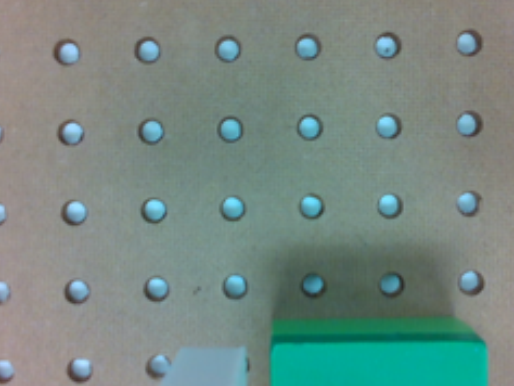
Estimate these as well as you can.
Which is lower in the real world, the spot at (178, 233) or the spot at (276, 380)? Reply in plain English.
It's the spot at (178, 233).

